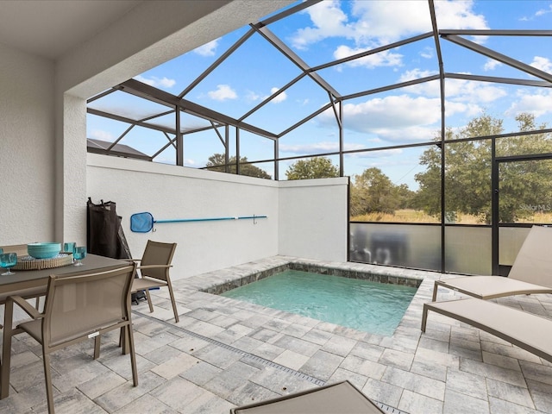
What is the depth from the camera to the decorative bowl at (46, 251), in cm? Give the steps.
Opposite edges: (27, 250), (60, 250)
True size across the line of sight ≈ 27.8 cm
Size in pixels = 60 − 27 = 33 px
Focal length ≈ 280 px
Distance = focal length × true size / size in pixels = 280 × 27.8 / 33 = 235.9 cm
